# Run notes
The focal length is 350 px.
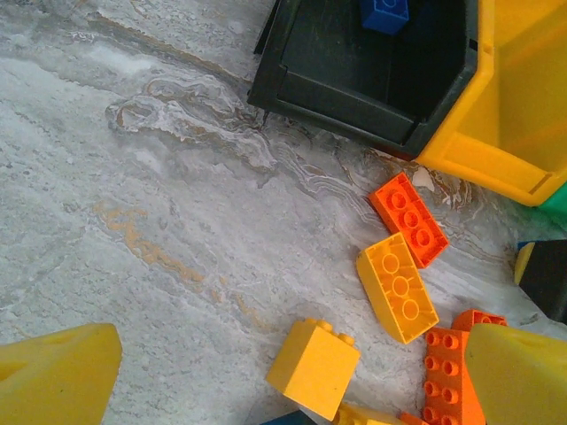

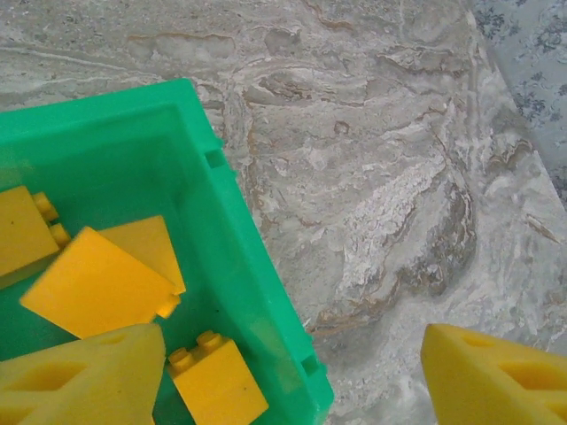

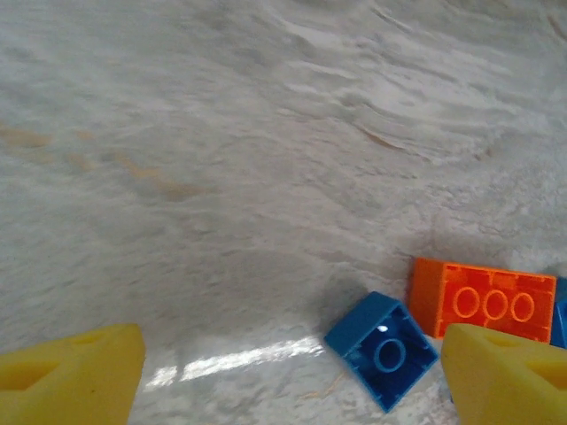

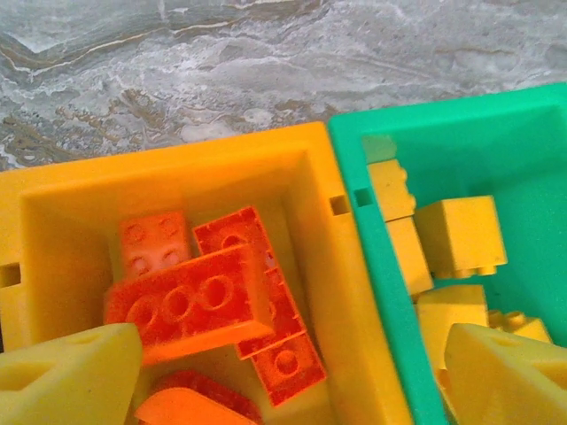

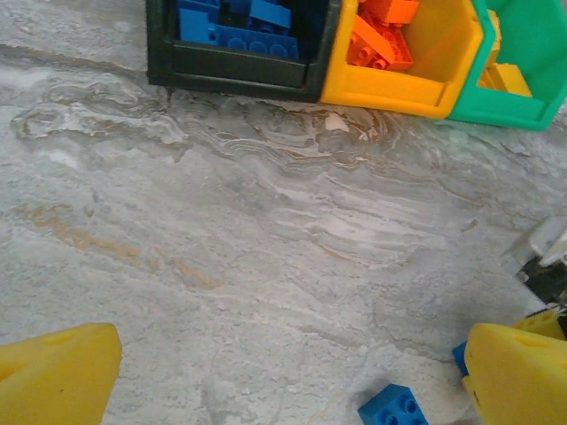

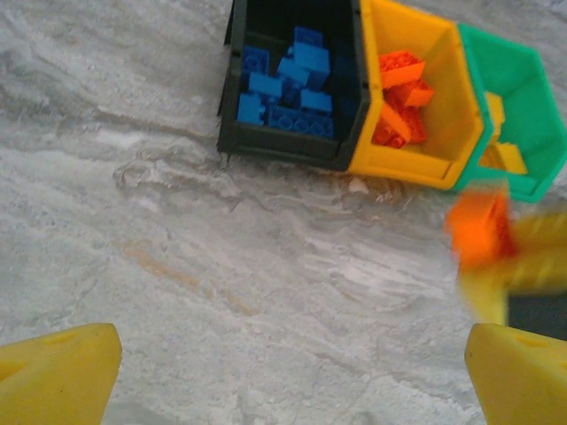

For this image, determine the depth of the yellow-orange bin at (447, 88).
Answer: 36.5 centimeters.
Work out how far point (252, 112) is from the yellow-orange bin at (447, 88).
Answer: 21.3 centimeters.
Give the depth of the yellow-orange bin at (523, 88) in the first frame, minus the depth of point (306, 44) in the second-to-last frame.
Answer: 4.8 centimeters.
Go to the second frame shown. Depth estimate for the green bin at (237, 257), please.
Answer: 13.8 centimeters.
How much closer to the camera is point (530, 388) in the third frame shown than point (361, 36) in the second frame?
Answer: 23.3 centimeters.
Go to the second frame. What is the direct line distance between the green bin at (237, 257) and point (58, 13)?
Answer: 18.1 centimeters.
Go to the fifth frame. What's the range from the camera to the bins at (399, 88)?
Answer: 27.2 centimeters.
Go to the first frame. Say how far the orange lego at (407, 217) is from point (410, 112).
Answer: 7.4 centimeters.
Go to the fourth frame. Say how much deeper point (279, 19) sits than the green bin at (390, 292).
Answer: 10.7 centimeters.
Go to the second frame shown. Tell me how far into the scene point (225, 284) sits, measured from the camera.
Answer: 16.4 centimeters.
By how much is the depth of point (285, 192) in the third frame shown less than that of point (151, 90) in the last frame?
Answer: 17.5 centimeters.
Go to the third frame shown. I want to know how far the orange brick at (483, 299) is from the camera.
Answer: 14.9 centimeters.
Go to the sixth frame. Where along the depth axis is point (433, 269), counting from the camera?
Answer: 35.0 centimeters.
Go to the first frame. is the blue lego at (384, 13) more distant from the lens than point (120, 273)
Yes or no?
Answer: Yes.
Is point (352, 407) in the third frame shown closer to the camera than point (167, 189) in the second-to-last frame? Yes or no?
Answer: Yes.
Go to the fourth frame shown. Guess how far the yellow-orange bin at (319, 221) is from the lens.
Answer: 13.7 centimeters.
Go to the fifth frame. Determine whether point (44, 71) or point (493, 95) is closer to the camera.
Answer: Point (44, 71).
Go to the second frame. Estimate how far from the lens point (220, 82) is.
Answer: 23.0 centimeters.
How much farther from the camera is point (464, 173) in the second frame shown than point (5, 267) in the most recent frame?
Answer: 7.6 centimeters.
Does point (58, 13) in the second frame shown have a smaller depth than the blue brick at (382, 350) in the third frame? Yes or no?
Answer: No.
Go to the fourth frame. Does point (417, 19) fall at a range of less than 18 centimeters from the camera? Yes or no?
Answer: No.
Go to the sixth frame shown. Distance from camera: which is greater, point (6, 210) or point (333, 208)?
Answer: Point (333, 208).
